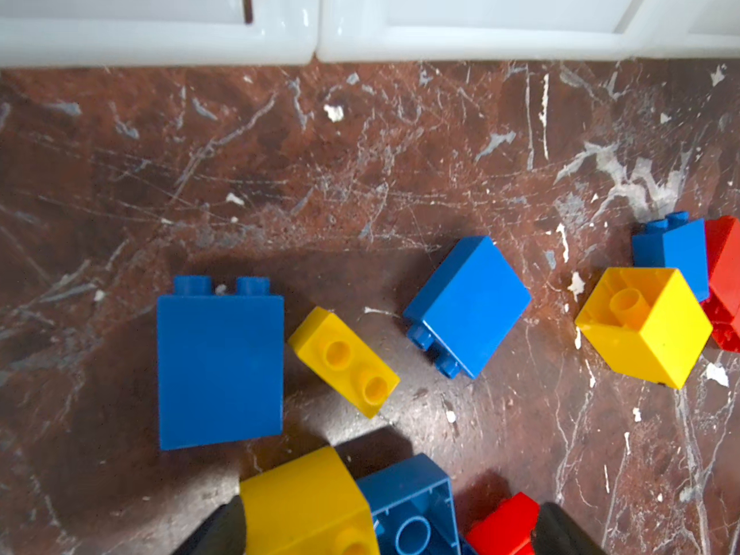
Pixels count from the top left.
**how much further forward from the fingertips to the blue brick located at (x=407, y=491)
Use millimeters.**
24

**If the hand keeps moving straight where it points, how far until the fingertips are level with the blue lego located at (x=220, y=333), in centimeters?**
2.8

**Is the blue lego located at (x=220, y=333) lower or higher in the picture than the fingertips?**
Higher

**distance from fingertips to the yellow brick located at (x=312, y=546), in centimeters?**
1.9

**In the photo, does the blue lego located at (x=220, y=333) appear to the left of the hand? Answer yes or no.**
Yes

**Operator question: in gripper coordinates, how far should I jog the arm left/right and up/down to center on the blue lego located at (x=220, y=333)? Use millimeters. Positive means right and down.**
-45, -34

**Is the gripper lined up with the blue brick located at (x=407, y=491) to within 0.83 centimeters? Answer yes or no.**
No

